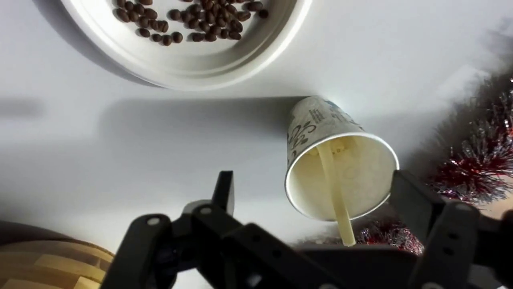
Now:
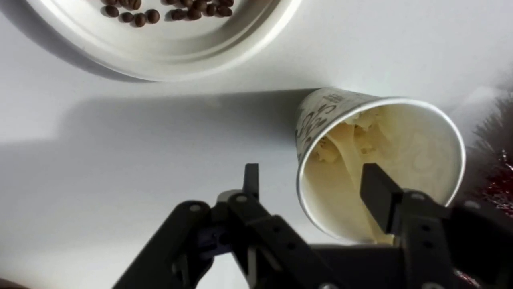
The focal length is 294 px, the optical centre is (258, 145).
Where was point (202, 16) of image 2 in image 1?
[217, 38]
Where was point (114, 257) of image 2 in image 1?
hidden
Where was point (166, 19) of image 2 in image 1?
[187, 40]
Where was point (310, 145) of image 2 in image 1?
[295, 158]
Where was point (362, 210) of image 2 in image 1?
[331, 197]
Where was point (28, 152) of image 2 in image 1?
[73, 138]
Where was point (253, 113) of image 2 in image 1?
[255, 114]
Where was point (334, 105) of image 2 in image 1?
[315, 125]
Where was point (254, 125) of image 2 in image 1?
[255, 123]
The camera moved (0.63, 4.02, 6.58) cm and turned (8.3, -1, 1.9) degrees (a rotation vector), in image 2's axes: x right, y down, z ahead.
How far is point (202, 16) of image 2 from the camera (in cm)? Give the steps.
Match in image 1: (217, 38)
Lens distortion: small
Without the rotation = (217, 38) rotated by (-8.3, 1, -1.9) degrees = (221, 86)
Disparity in y = 86 − 16 = 70 px
Pixels from centre = 86 − 145 = -59 px
Depth = (focal length × move down − pixels from centre × move ahead) ÷ disparity = (294 × 4.02 − (-59) × 6.58) ÷ 70 = (1181.88 − (-388.22)) ÷ 70 = 1570.1 ÷ 70 = 22.4 cm
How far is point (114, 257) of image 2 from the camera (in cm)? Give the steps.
Match in image 1: hidden, so can't triangulate
Estimated depth ≈ 30.6 cm
